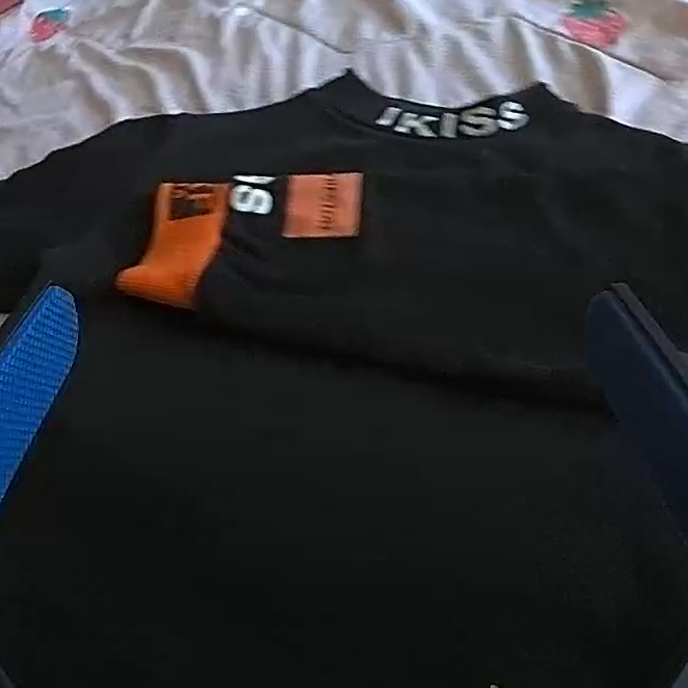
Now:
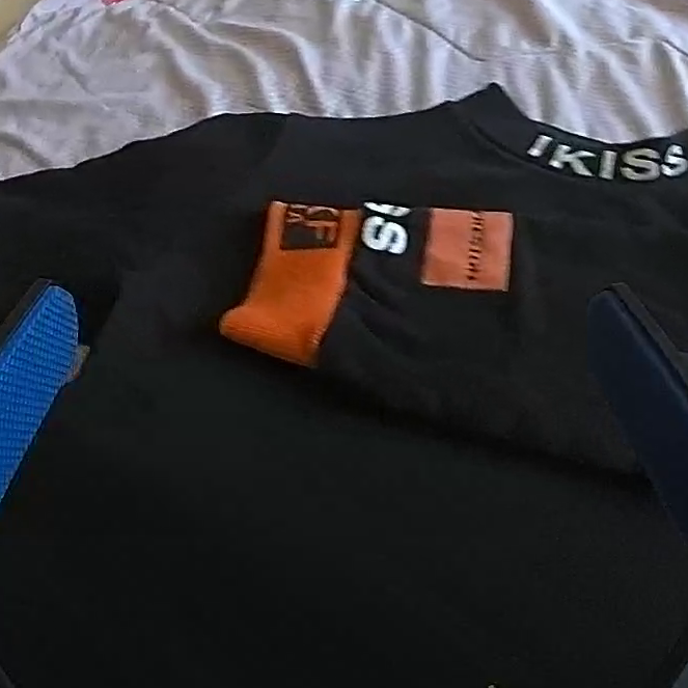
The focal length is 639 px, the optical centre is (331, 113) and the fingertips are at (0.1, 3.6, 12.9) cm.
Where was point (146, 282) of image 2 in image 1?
[63, 257]
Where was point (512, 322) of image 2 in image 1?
[360, 260]
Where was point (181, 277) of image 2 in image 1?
[91, 251]
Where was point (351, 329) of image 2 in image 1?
[225, 277]
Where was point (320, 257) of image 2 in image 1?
[198, 222]
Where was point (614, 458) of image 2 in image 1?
[446, 361]
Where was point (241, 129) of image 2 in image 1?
[139, 129]
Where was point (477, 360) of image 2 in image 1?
[331, 293]
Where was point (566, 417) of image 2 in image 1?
[406, 332]
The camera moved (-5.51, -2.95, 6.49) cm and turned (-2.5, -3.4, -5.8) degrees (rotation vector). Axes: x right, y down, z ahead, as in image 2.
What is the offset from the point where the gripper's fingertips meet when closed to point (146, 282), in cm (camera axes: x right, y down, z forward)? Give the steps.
Match in image 1: (63, 257)
Lens distortion: significant, but it mostly cancels in the depth
With the camera's turn undone = (63, 257) rotated by (2.5, 3.4, 5.8) degrees = (97, 200)
Disparity in y = 200 - 282 = -82 px
Pixels from centre = 200 - 113 = 87 px
Depth = (focal length × move down - pixels from centre × move ahead) / disparity = (639 × (-2.95) - 87 × 6.49) / (-82) = (-1885.05 - 564.63) / (-82) = -2449.68 / (-82) = 29.9 cm
Right of the camera ≈ -9.2 cm
Down from the camera ≈ 8.4 cm
Offset = (right, down, depth) - fingertips = (-9.2, 8.4, 29.9) - (0.1, 3.6, 12.9) = (-9.3, 4.8, 17.0) cm
Would closing now pinch that exact spot? no
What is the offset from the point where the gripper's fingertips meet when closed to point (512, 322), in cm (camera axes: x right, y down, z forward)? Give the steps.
Match in image 1: (360, 260)
Lens distortion: too large to triangulate
Depth ≈ 26.7 cm
Right of the camera ≈ 8.1 cm
Down from the camera ≈ 9.3 cm
Offset = (right, down, depth) - fingertips = (8.1, 9.3, 26.7) - (0.1, 3.6, 12.9) = (8.0, 5.7, 13.8) cm
Would closing now pinch that exact spot? no
